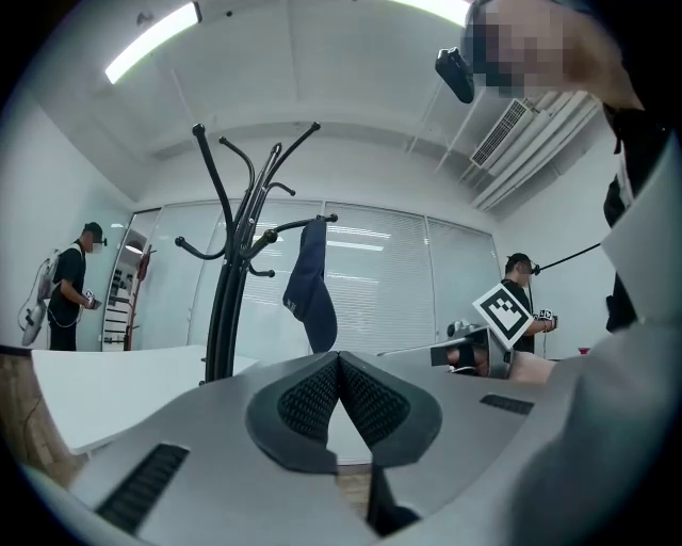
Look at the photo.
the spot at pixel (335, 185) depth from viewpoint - 156 cm
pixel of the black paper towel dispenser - Not in this picture
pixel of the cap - (310, 293)
